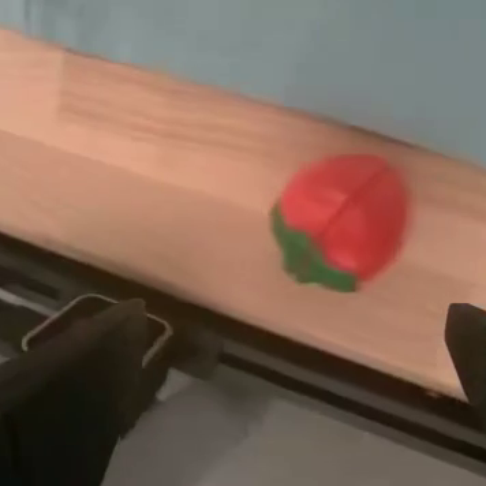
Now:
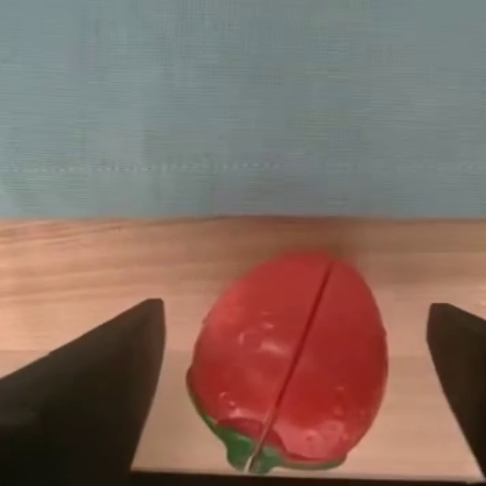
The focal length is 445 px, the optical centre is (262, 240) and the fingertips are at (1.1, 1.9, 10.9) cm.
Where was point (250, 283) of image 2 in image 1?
[330, 163]
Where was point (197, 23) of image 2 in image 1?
out of view
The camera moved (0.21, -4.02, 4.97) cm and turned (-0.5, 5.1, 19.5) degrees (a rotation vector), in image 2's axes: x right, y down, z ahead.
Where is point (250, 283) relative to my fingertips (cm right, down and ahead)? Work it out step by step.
Match in image 1: (330, 163)
Lens distortion: small
Corrected for the turn = (330, 163) rotated by (0.5, -5.1, -19.5) degrees = (261, 148)
Shift in y = 148 - 283 = -135 px
Pixels from centre = 148 - 240 = -92 px
Depth = (focal length * move down - pixels from centre * move ahead) / shift = (445 * (-4.02) - (-92) * 4.97) / (-135) = (-1788.9 - (-457.24)) / (-135) = -1331.66 / (-135) = 9.9 cm
Right of the camera = (x - centre x) * depth / focal length = (250 - 262) * 9.9 / 445 = -0.3 cm
Down from the camera = (y - centre y) * depth / focal length = (283 - 240) * 9.9 / 445 = 1.0 cm
From the fingertips = (right, down, depth) - fingertips = (-0.3, 1.0, 9.9) - (1.1, 1.9, 10.9) = (-1.4, -0.9, -1.0) cm
Between the fingers? maybe
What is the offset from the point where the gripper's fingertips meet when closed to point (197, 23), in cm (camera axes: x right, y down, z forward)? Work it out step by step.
Match in image 1: out of view, so can't triangulate
Depth by eye ≈ 9.4 cm
Right of the camera = (x - centre x) * depth / focal length = (197 - 262) * 9.4 / 445 = -1.4 cm
Down from the camera = (y - centre y) * depth / focal length = (23 - 240) * 9.4 / 445 = -4.6 cm
From the fingertips = (right, down, depth) - fingertips = (-1.4, -4.6, 9.4) - (1.1, 1.9, 10.9) = (-2.5, -6.5, -1.5) cm
Between the fingers? no
